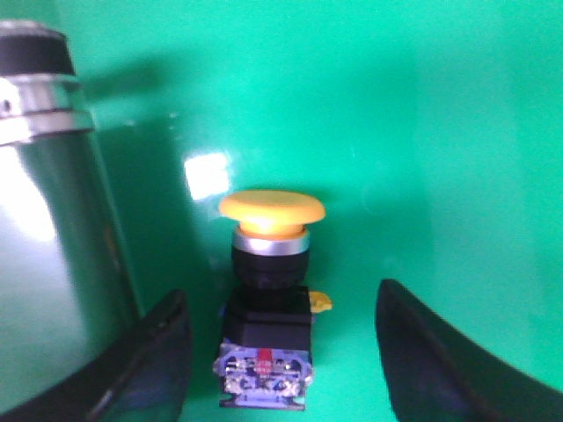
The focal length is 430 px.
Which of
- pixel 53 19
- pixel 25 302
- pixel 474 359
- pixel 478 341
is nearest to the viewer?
pixel 474 359

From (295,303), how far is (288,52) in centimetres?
9.8

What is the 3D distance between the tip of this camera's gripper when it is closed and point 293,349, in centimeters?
4.7

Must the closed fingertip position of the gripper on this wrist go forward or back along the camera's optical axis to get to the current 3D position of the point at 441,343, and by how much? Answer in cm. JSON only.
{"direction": "back", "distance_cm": 3.4}

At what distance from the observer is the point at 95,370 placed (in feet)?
0.25

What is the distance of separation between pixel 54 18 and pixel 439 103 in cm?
15.4

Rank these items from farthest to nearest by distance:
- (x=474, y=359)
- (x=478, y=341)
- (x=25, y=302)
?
(x=478, y=341) → (x=25, y=302) → (x=474, y=359)

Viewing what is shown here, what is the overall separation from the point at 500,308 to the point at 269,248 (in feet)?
0.36

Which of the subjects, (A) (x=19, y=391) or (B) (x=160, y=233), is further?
(B) (x=160, y=233)

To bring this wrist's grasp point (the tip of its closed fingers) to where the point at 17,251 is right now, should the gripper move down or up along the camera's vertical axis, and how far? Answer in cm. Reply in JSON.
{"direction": "up", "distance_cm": 1.9}

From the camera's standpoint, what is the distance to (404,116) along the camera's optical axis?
0.18 meters

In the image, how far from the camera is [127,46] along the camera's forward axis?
170mm

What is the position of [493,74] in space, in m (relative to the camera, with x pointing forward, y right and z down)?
(0.175, 0.086, -0.051)

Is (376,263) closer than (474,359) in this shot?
No

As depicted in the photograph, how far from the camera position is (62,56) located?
11.7 centimetres

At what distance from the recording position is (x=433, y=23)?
0.565ft

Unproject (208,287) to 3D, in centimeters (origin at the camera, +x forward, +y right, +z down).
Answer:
(18.3, -2.9, 3.6)

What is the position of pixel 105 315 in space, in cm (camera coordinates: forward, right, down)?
(12.0, -4.8, 3.1)

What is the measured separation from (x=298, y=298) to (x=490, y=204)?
0.09 meters

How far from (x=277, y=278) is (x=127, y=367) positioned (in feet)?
0.27

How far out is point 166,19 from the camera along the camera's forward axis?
0.17m

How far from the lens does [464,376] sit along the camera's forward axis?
0.07 metres

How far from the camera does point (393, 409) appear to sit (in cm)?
10.5

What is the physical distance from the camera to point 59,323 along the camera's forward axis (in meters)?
0.12

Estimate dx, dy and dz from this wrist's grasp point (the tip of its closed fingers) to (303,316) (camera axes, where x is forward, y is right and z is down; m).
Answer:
(0.040, 0.006, 0.010)

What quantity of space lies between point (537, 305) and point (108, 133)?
194mm

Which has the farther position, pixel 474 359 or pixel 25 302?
pixel 25 302
